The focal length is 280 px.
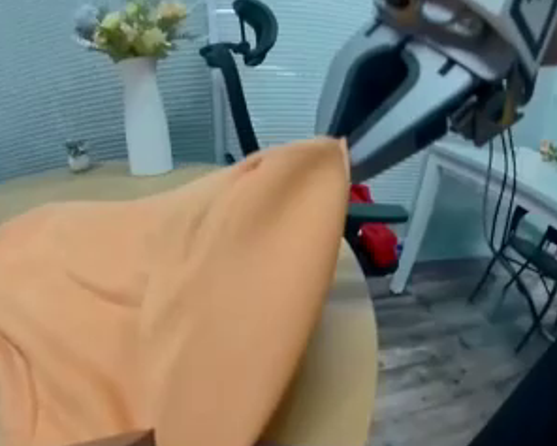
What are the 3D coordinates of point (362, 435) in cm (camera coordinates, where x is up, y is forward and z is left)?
(-10.9, 13.0, -5.3)

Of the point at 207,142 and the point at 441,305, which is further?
the point at 441,305

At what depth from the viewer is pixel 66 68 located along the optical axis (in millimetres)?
867

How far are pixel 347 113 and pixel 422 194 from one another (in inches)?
50.76

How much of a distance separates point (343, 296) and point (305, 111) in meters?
1.13

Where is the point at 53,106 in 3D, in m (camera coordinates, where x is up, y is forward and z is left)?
(0.527, 0.896, 0.841)

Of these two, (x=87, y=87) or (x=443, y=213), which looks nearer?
(x=87, y=87)

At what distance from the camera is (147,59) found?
0.48 metres

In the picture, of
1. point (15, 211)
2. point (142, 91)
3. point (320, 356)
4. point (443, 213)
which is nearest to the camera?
point (320, 356)

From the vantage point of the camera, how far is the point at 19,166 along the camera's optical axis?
36.01 inches

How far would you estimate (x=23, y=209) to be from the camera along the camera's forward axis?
1.269 ft

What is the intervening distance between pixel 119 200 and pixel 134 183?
10.1 cm

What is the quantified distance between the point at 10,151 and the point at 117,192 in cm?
96.7

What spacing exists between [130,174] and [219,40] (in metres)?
0.75

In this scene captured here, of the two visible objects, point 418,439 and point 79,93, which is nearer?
point 418,439

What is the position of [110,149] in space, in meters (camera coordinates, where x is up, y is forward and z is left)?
(0.338, 1.047, 0.668)

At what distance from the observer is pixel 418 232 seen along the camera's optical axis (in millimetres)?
1402

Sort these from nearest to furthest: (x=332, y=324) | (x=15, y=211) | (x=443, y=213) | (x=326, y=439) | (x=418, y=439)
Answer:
1. (x=326, y=439)
2. (x=332, y=324)
3. (x=15, y=211)
4. (x=418, y=439)
5. (x=443, y=213)

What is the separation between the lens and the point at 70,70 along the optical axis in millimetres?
875

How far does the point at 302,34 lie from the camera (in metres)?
1.11

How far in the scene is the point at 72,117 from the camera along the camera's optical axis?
94.3cm

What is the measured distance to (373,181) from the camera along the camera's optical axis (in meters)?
1.48

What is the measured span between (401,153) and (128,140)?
536 millimetres
